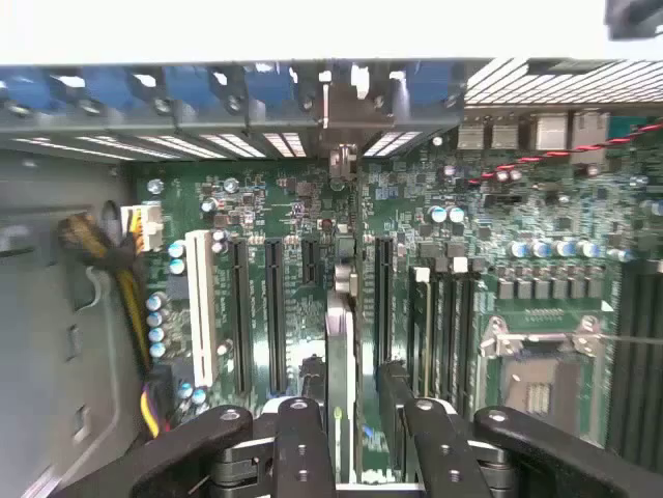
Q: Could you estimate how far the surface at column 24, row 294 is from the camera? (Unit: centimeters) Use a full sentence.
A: In camera coordinates, the surface at column 24, row 294 has a depth of 14.9 cm.
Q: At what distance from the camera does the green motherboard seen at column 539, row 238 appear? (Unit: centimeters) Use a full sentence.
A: In this image, the depth of the green motherboard seen at column 539, row 238 is roughly 23.2 cm.
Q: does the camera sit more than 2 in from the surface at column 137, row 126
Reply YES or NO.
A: YES.
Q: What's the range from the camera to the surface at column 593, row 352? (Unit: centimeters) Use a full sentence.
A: In this image, the depth of the surface at column 593, row 352 is roughly 24.1 cm.
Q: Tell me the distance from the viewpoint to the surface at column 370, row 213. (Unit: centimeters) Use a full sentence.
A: The surface at column 370, row 213 has a depth from the camera of 22.9 cm.
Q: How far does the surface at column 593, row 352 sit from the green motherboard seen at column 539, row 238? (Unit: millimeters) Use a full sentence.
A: A straight line from the green motherboard seen at column 539, row 238 to the surface at column 593, row 352 would be 78 mm long.
